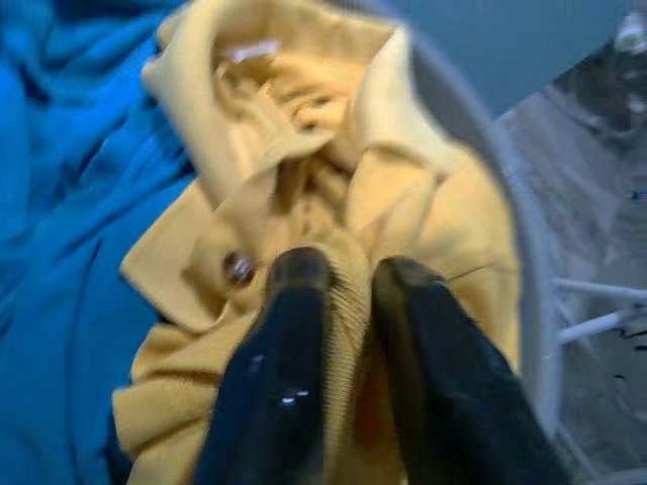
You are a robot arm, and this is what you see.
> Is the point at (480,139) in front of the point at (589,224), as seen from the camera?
yes
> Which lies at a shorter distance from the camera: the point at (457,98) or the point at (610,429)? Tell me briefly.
Going with the point at (457,98).
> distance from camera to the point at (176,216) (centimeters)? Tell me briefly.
14.8 cm, roughly.
